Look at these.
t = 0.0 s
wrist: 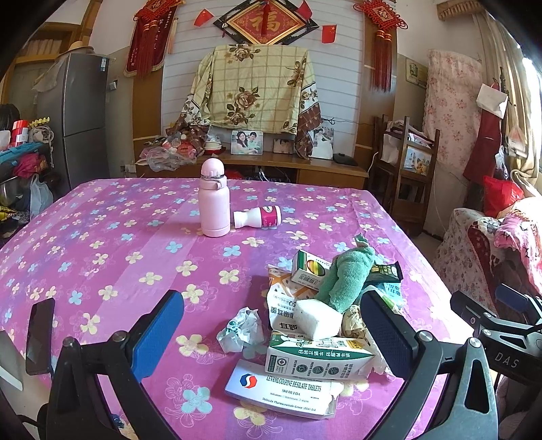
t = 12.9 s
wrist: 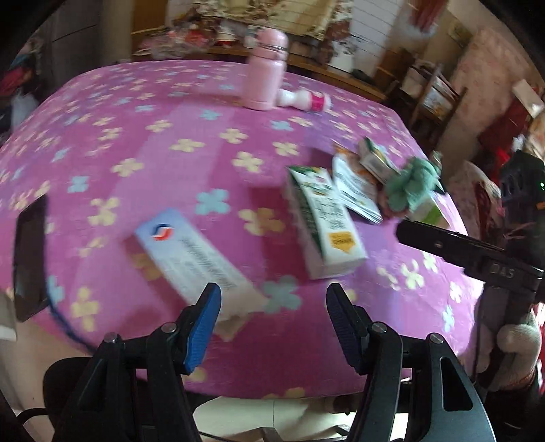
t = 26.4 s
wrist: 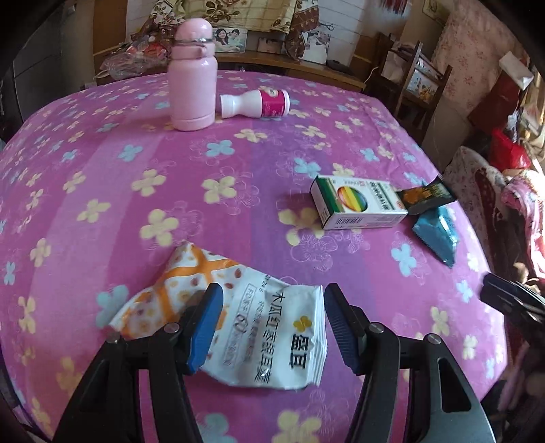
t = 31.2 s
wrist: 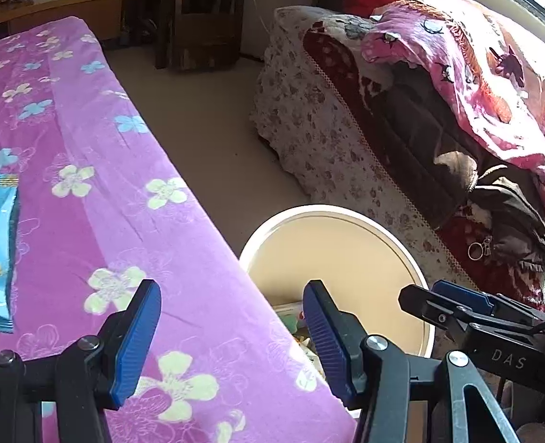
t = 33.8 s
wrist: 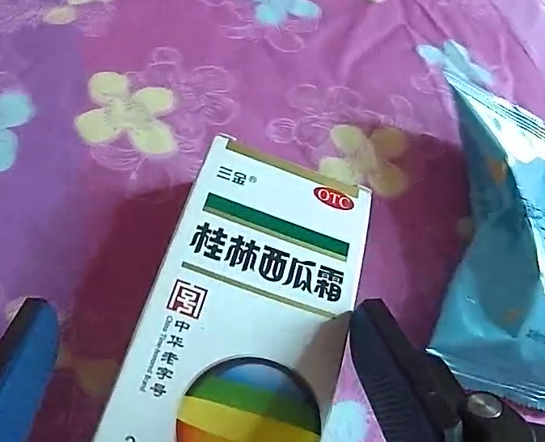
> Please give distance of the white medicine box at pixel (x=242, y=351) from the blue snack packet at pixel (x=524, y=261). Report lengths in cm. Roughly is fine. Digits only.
10
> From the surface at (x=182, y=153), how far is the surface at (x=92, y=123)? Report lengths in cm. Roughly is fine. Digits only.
3
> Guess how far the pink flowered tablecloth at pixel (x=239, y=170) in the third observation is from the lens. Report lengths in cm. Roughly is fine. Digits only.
23
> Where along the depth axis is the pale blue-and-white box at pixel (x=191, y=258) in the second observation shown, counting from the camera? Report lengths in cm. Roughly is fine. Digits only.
16
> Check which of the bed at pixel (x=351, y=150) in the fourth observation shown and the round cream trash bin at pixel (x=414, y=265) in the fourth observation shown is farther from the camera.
bed
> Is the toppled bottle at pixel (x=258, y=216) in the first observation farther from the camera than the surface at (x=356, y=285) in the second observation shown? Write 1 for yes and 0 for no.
1
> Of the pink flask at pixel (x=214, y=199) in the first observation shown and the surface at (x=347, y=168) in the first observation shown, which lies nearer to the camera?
pink flask at pixel (x=214, y=199) in the first observation shown
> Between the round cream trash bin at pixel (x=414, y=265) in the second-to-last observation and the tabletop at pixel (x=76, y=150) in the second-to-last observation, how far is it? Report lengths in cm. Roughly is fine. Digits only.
43
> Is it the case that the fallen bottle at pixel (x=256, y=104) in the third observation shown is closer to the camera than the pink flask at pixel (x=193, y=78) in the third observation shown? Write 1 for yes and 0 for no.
0
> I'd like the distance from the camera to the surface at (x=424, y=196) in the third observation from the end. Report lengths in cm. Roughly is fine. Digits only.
22
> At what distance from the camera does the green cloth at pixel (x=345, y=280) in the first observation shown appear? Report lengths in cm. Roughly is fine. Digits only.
26
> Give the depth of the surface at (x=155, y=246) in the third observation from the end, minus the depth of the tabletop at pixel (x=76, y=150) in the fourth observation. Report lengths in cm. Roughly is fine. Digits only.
-7
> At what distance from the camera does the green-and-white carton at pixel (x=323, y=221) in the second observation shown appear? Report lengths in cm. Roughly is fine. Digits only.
18
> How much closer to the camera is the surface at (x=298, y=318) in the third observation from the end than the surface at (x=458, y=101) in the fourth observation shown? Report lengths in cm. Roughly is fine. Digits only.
34
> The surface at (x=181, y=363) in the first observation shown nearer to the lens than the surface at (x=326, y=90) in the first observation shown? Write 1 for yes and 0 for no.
1
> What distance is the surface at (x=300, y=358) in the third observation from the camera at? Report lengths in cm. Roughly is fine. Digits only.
11
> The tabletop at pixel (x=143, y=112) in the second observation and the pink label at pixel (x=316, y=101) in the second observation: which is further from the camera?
pink label
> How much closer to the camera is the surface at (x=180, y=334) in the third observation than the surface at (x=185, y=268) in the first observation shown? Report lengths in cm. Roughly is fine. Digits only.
29
